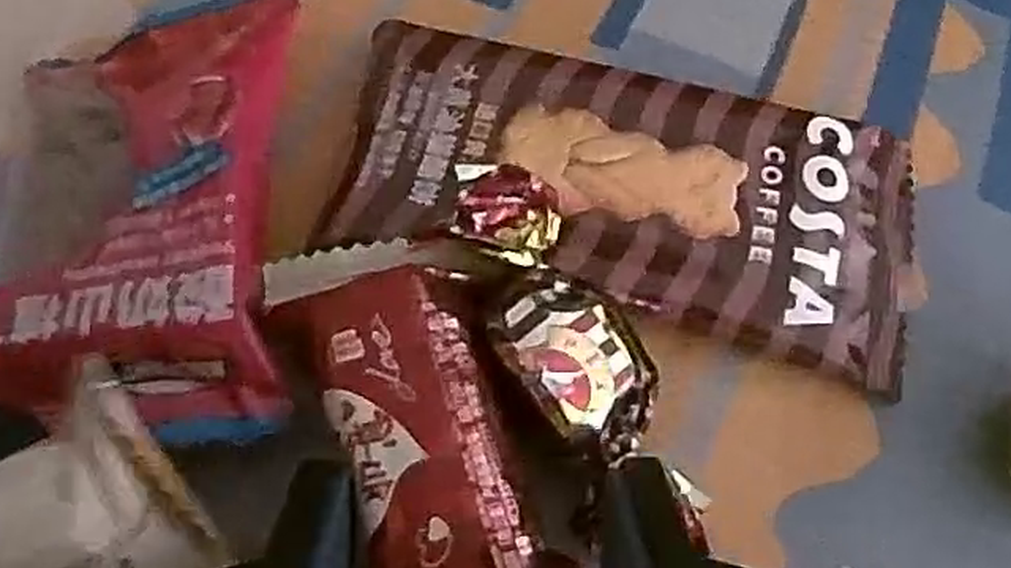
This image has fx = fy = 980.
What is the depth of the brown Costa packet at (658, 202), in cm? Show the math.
Physical size ≈ 8.8 cm
Opposite edges: (359, 122), (905, 269)
Size in the image = sqrt((905 - 359)^2 + (269 - 122)^2) = 565 px
Distance from the camera = focal length * physical size / size in the image = 980 * 8.8 / 565 = 15.3 cm
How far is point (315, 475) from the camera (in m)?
0.11
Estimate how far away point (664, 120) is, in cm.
14.8
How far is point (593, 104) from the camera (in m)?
0.15
